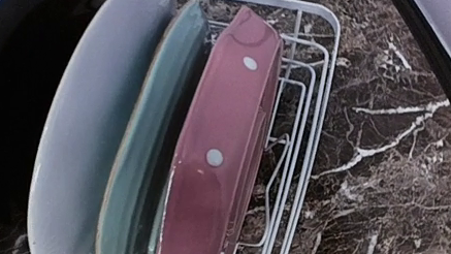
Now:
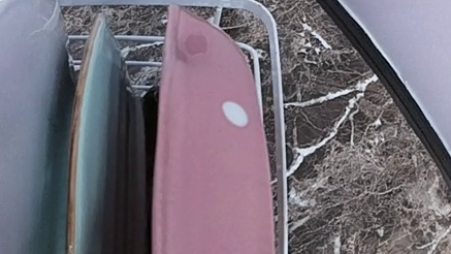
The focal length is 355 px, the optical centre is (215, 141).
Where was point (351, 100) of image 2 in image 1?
[419, 118]
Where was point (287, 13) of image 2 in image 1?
[376, 32]
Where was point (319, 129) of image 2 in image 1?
[382, 136]
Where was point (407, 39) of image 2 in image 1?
out of view
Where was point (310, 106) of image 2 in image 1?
[378, 115]
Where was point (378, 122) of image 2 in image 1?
[440, 143]
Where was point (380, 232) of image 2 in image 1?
[417, 243]
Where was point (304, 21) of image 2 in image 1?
[391, 40]
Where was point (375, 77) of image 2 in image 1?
[447, 102]
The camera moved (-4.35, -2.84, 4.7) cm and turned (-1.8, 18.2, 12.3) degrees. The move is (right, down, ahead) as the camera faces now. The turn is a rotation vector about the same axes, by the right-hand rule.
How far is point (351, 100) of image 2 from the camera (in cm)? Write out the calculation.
In image 1: (419, 118)
Lens distortion: too large to triangulate
Depth ≈ 32.7 cm
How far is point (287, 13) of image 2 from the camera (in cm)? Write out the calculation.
In image 1: (376, 32)
Lens distortion: too large to triangulate
Depth ≈ 35.1 cm
